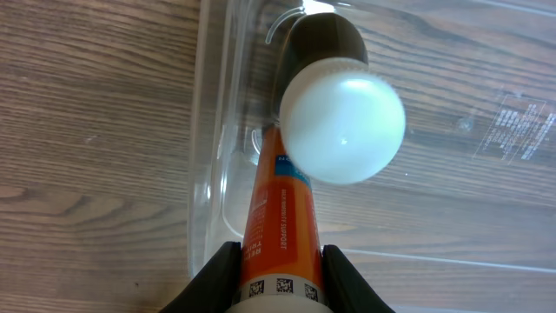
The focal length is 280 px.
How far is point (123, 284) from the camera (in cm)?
25.1
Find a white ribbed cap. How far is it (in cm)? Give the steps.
Position in the image: (342, 116)
Opposite edges: (292, 81), (386, 164)
Apparent size = √((386 - 292)² + (164 - 81)²) = 125 px
True size ≈ 3.0 cm
Depth = focal length · true size / apparent size = 280 · 3.0 / 125 = 6.7 cm
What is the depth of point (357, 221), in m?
0.23
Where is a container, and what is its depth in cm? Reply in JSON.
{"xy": [440, 227], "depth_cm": 23.5}
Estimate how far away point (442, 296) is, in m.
0.28
